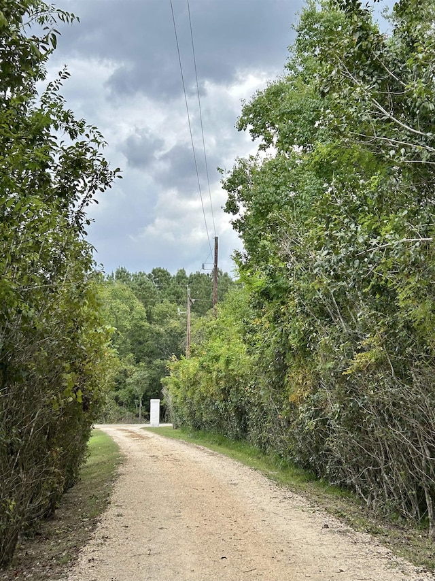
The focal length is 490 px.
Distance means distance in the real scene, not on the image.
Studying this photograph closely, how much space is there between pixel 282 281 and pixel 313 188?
303 cm

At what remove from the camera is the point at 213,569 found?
4.94 metres

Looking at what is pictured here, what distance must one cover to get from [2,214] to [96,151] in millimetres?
2121

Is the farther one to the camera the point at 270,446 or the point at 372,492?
the point at 270,446

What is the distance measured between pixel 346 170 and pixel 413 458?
4174 mm

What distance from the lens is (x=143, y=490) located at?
9391 mm

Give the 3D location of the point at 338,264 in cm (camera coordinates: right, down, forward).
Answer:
(148, -32, 605)

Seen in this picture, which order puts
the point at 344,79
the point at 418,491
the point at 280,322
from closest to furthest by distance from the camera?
the point at 344,79, the point at 418,491, the point at 280,322

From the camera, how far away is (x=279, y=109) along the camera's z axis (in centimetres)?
1644

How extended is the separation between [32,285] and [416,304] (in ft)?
12.5

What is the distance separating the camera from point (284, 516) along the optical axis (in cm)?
716

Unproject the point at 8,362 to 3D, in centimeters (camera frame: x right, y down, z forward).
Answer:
(-188, 65, 445)

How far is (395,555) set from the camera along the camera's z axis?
5.45 metres

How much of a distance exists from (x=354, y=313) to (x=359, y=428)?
196 centimetres

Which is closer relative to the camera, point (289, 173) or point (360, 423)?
point (360, 423)

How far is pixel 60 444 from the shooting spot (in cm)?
759

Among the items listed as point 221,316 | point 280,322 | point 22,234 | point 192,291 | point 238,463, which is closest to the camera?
point 22,234

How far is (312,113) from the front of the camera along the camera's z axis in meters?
15.1

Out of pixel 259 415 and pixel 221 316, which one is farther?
pixel 221 316

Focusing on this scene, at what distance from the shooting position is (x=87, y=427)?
10.7m

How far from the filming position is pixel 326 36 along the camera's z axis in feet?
19.5

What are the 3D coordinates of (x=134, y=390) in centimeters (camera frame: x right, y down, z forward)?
(-931, 1131, 5575)

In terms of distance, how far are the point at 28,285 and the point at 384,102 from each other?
4076mm
